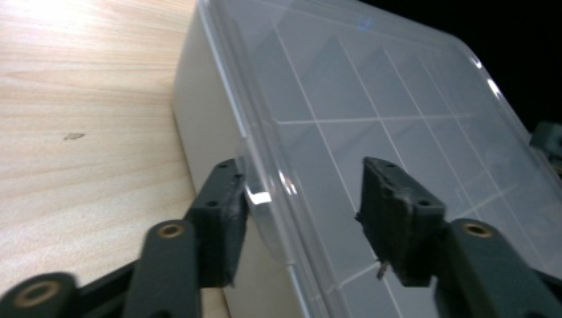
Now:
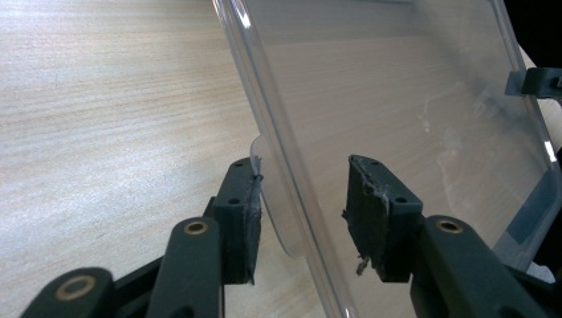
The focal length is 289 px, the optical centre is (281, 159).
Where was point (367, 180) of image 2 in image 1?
on the gripper
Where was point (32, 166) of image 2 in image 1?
out of view
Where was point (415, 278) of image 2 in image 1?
on the gripper
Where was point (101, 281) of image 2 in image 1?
on the gripper
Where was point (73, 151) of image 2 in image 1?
out of view
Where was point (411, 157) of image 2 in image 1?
out of view
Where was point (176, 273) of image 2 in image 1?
on the gripper
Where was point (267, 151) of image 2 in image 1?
moved
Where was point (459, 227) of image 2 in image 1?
on the gripper
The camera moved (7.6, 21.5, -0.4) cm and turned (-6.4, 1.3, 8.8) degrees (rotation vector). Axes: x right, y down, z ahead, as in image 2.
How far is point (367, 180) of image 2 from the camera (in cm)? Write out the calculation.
Same point in image 1: it moves with the camera, so can't triangulate
Estimated depth ≈ 8.4 cm
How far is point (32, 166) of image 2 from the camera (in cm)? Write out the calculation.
Same point in image 1: out of view, so can't triangulate
Estimated depth ≈ 9.2 cm
